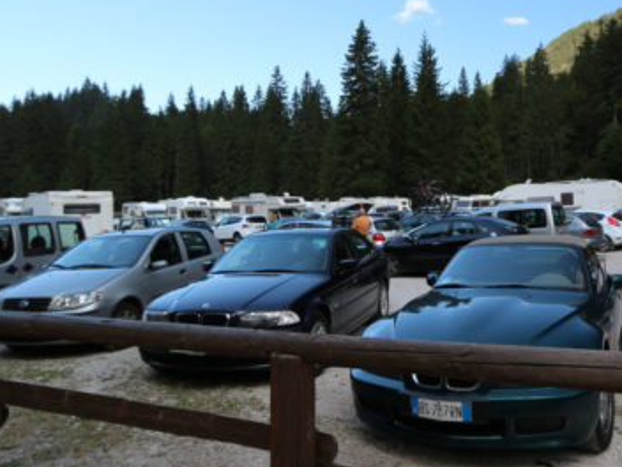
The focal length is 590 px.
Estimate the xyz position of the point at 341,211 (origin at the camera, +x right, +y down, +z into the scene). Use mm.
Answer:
(2013, -1409, 36946)

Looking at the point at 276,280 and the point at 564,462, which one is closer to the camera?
the point at 564,462

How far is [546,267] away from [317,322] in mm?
2570

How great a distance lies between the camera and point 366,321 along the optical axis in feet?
28.4

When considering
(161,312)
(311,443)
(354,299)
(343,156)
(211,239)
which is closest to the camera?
(311,443)

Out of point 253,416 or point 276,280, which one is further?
point 276,280

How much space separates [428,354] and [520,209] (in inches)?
658

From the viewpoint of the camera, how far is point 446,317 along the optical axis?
15.5ft

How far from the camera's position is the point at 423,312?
5.00m

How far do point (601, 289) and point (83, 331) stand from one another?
14.2 ft

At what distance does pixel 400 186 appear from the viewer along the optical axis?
61.2 metres

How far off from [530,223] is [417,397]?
49.0ft

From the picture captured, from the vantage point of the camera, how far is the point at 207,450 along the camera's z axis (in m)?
4.64

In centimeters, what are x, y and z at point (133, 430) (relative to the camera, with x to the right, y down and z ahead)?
(-139, 157, 515)

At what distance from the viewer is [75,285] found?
8.20 metres

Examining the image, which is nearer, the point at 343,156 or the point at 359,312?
the point at 359,312

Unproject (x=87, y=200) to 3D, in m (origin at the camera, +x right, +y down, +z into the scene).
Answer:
(-11.20, -1.76, 31.82)

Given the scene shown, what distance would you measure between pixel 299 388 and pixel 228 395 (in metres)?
3.49

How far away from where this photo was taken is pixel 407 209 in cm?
4584

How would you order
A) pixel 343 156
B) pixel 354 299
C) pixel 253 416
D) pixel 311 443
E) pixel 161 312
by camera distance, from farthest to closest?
pixel 343 156, pixel 354 299, pixel 161 312, pixel 253 416, pixel 311 443

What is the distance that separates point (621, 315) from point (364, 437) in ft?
9.72

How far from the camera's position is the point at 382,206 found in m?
43.9

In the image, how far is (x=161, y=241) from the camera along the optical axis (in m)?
9.72
